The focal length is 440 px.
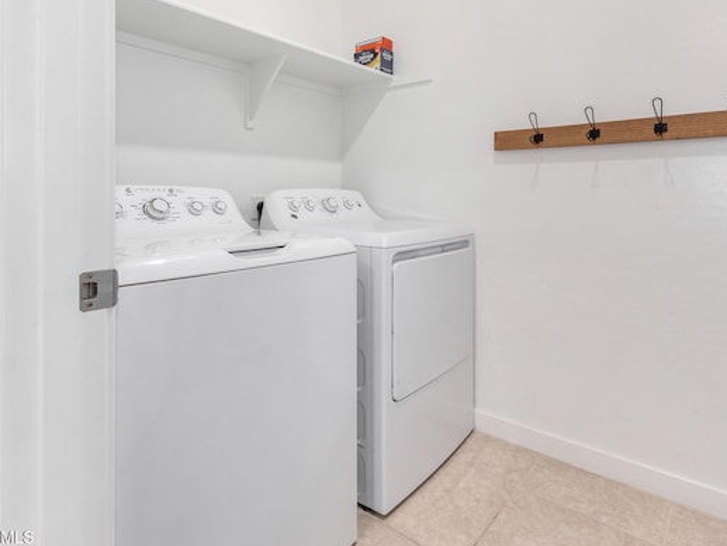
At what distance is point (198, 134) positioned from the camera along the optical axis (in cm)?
184

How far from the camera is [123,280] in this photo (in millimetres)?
808

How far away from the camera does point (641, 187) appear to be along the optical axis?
60.0 inches

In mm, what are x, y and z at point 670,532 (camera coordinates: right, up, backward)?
(976, -825, -1371)

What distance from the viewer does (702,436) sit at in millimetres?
1462

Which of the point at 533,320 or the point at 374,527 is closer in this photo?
the point at 374,527

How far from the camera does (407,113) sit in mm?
2140

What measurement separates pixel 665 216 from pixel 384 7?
64.8 inches

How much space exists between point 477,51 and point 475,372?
143cm

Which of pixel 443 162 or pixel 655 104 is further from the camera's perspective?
pixel 443 162

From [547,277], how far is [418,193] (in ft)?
2.39

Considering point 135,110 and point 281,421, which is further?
point 135,110

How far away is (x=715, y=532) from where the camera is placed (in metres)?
1.37

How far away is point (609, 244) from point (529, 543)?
106 centimetres

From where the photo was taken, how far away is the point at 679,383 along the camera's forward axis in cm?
150

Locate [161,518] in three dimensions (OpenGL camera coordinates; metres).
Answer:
(-0.39, -0.47, -0.88)

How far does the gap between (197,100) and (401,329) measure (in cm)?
125

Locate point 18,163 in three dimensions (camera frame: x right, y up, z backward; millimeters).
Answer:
(-451, 143, -596)

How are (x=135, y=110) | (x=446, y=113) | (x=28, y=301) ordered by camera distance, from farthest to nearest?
1. (x=446, y=113)
2. (x=135, y=110)
3. (x=28, y=301)

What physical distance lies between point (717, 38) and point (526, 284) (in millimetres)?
1039

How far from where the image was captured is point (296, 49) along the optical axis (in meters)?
1.79

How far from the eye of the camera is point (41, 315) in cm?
63

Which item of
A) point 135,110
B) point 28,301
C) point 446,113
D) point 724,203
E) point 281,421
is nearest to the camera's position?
point 28,301
